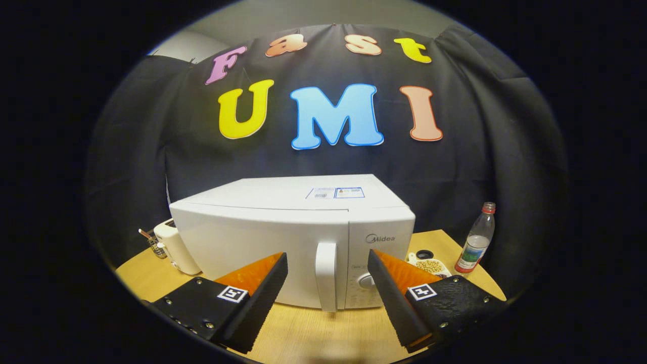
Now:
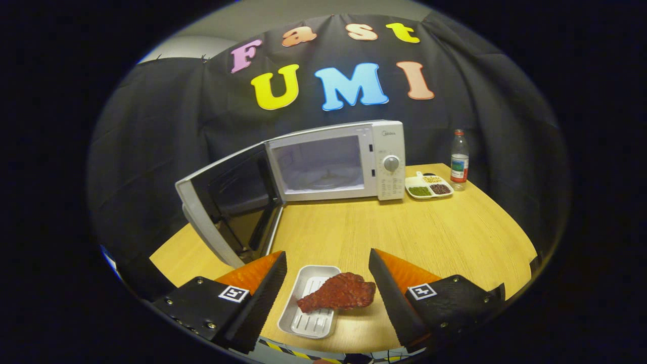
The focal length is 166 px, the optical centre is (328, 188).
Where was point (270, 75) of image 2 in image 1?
[239, 91]
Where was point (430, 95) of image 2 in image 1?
[438, 135]
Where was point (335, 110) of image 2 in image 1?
[308, 150]
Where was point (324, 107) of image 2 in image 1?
[294, 144]
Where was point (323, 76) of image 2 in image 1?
[301, 99]
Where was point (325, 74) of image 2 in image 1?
[303, 96]
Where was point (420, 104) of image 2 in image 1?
[423, 147]
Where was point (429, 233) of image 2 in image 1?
out of view
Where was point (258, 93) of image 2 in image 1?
[222, 114]
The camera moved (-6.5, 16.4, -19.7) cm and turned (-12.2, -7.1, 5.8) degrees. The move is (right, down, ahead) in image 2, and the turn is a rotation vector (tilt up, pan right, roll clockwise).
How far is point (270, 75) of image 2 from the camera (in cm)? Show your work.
In image 1: (239, 91)
Lens distortion: too large to triangulate
Depth ≈ 70.3 cm
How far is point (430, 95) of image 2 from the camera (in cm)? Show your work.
In image 1: (438, 135)
Lens distortion: too large to triangulate
Depth ≈ 58.8 cm
